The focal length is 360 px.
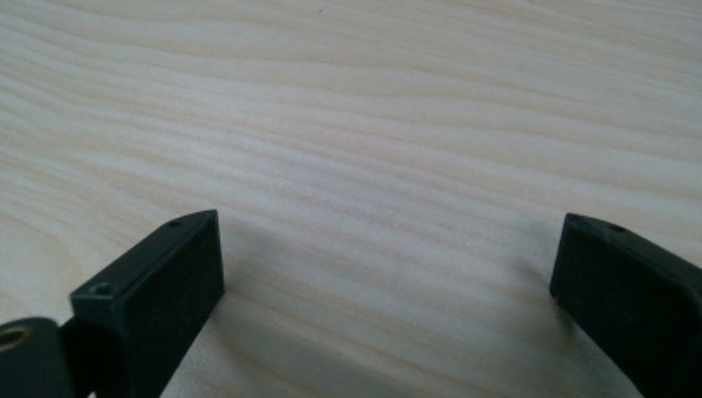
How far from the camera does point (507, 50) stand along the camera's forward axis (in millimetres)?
140

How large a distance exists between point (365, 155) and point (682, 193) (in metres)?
0.099

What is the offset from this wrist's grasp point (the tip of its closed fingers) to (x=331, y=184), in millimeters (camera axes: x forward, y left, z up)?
(0, 15, 11)

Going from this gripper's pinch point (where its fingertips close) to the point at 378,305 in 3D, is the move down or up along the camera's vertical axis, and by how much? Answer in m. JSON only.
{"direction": "down", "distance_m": 0.022}

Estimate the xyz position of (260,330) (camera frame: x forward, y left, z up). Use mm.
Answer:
(92, 23, -34)

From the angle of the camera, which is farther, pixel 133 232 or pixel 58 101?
pixel 58 101

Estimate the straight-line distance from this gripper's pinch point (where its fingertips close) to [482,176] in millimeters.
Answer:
36

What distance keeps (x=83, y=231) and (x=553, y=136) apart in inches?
5.95

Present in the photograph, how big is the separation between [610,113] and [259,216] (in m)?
0.125

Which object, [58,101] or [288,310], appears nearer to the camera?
[288,310]

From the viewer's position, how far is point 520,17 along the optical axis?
15.0cm

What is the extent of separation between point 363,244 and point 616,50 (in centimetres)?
12.9

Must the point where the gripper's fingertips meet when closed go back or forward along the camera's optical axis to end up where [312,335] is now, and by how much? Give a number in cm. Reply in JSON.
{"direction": "back", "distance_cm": 2.1}

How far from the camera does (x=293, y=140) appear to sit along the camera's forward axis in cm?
12.0

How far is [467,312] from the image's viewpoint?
0.094 meters

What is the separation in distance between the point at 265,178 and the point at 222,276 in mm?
33

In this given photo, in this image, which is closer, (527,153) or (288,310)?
(288,310)

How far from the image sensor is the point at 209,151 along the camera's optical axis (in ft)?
0.388

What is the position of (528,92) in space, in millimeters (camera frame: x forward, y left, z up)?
(130, -65, 39)

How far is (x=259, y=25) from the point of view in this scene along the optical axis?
14.7 cm

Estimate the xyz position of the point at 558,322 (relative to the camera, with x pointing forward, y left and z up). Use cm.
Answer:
(9.3, -5.4, -3.2)

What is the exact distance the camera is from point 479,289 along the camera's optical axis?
9.7 centimetres

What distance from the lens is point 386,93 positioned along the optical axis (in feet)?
0.426

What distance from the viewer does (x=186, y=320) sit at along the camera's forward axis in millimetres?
69
